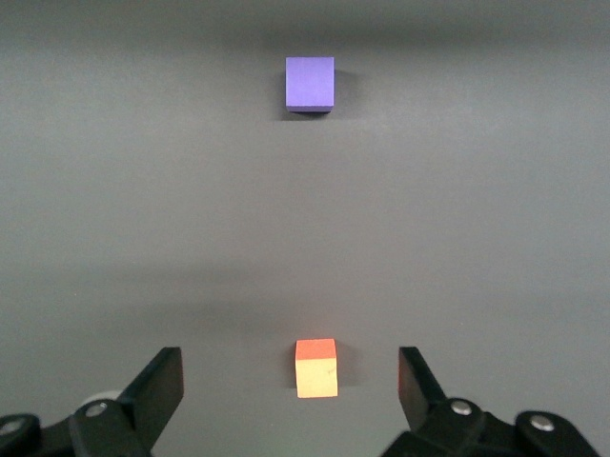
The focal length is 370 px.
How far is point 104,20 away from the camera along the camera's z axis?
0.510 meters

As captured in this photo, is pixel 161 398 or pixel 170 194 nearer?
pixel 161 398

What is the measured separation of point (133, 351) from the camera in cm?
60.5

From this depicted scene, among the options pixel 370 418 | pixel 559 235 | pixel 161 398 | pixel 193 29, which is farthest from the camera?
pixel 370 418

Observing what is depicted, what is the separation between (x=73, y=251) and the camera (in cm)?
57.3

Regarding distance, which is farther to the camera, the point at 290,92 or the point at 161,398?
the point at 290,92

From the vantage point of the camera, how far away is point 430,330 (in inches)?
23.37

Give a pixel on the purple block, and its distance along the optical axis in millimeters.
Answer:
(311, 82), 472 millimeters

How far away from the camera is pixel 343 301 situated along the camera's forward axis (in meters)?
0.585

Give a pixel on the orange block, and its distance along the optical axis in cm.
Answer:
[316,368], 54.4 cm

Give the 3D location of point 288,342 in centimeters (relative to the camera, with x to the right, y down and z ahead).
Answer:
(-3.1, 18.3, 59.9)

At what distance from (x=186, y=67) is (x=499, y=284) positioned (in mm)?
575

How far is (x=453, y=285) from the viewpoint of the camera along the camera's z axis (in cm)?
57.9

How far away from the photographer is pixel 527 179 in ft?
1.796

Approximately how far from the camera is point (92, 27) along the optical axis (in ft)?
1.679

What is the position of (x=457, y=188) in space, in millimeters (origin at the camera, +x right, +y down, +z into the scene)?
(224, -63, 550)

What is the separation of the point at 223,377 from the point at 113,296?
8.71 inches

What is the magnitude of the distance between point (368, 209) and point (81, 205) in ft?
1.434

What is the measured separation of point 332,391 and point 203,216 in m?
0.328
